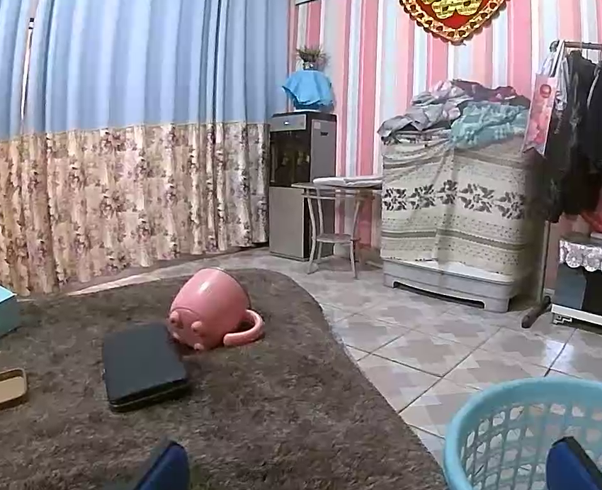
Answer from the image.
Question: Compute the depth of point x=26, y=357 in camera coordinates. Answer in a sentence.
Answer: Point x=26, y=357 appears at a camera distance of 17.0 in.

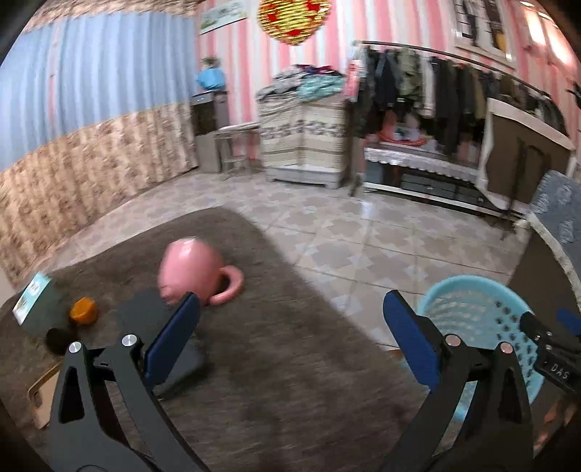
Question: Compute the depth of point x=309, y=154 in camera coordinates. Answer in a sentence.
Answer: Point x=309, y=154 appears at a camera distance of 71.9 in.

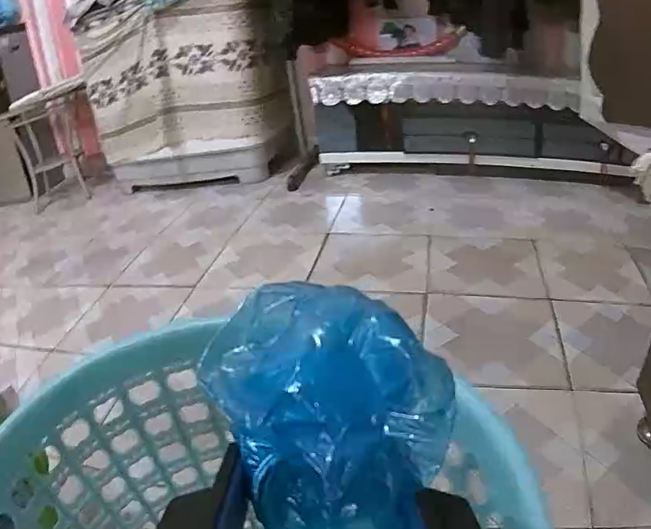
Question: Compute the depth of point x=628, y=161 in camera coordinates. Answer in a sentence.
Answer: Point x=628, y=161 appears at a camera distance of 62.6 in.

